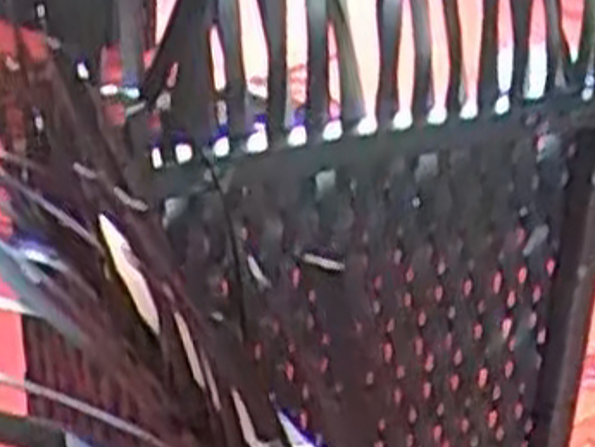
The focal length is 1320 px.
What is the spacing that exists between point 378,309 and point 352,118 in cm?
10.1

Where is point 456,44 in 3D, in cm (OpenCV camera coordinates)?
(7.0, -7.9, 58.2)

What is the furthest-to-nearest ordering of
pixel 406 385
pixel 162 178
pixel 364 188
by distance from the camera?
pixel 406 385 > pixel 364 188 > pixel 162 178

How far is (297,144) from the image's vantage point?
0.56 metres

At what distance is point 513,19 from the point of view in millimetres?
591

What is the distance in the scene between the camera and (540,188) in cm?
63.1

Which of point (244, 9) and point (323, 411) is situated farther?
point (323, 411)

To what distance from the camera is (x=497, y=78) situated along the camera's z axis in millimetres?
595

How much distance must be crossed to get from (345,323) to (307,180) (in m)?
0.08

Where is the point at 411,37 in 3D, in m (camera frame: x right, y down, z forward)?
(0.049, -0.080, 0.567)

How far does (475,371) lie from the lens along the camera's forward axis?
0.67 meters

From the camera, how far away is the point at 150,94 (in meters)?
0.50

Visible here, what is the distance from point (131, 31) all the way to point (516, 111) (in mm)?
187

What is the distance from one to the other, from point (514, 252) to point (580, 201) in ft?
0.13

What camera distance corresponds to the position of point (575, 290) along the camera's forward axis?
65.9 centimetres

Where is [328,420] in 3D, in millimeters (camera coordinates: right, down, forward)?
(15, 94, 632)

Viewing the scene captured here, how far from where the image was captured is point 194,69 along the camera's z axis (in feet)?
1.69

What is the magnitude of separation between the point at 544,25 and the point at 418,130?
0.08m

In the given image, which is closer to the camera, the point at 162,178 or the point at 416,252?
the point at 162,178

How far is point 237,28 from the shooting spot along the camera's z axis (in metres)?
0.53

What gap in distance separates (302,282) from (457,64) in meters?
0.12

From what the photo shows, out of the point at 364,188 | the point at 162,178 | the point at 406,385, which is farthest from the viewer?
the point at 406,385

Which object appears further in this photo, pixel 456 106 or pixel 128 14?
pixel 456 106
